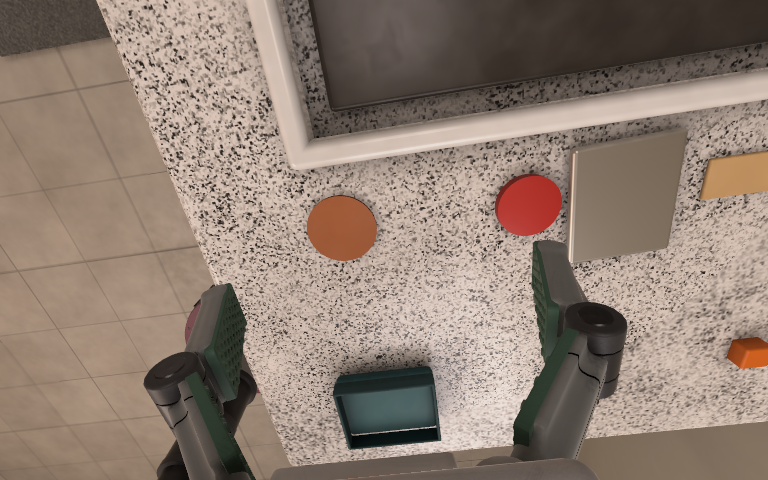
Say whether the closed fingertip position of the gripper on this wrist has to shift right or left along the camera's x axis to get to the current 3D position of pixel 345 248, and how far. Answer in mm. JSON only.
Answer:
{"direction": "left", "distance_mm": 39}

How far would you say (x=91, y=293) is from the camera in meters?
1.41

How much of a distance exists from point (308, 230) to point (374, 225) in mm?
67

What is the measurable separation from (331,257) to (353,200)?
0.219 feet

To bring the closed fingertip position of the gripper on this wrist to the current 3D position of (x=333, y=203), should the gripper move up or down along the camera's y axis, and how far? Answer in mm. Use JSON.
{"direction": "up", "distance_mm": 56}

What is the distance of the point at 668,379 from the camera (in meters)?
0.42

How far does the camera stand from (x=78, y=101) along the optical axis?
109.9 centimetres

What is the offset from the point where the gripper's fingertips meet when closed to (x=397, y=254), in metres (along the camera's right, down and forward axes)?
(0.015, -0.006, 0.189)

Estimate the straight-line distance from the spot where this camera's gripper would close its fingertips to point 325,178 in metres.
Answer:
0.18

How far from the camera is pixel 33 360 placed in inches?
61.38

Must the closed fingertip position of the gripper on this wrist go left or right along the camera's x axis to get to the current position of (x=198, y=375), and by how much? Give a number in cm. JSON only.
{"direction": "left", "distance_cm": 5.6}

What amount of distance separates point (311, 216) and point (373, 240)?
6.6 cm

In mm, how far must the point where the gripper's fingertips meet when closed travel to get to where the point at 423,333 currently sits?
252

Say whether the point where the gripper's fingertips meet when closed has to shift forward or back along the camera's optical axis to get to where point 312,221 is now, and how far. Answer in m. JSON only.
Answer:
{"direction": "forward", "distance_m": 0.170}

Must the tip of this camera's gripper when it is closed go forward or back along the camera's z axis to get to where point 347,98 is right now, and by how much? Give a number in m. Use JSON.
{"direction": "forward", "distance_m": 0.115}

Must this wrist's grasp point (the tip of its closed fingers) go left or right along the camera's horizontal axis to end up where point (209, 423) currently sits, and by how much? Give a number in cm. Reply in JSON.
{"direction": "left", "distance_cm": 4.4}

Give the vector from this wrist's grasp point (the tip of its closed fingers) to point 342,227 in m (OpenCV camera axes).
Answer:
(-0.040, -0.033, 0.172)

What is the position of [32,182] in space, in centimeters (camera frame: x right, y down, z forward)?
(-129.1, -21.1, 121.1)

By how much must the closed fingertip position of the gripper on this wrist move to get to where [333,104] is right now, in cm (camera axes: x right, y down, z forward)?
(-4.1, -13.3, 11.7)

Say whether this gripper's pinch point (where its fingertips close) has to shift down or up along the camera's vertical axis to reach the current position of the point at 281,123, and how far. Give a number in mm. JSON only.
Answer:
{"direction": "up", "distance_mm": 112}
